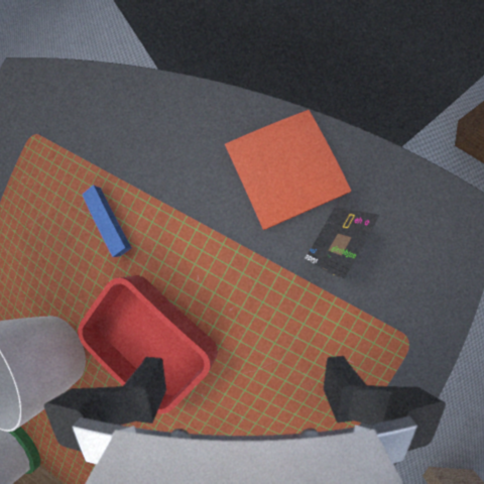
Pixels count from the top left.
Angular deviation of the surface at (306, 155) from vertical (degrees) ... 90 degrees
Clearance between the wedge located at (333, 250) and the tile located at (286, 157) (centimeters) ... 0.7 centimeters
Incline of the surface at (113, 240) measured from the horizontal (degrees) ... 1 degree
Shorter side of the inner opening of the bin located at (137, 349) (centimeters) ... 7.1 centimeters
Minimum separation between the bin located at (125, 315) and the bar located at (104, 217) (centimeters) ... 2.2 centimeters
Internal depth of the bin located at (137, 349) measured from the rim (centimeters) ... 3.0 centimeters
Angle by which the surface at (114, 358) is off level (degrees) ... 90 degrees
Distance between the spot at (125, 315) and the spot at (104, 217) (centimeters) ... 9.4 centimeters
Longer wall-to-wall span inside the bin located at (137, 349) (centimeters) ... 10.2 centimeters
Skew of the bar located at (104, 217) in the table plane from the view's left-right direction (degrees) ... 57 degrees
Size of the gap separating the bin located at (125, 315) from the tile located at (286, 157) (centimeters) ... 10.3 centimeters
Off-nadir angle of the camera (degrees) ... 6 degrees
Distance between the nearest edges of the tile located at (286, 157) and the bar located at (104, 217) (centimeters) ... 11.8 centimeters
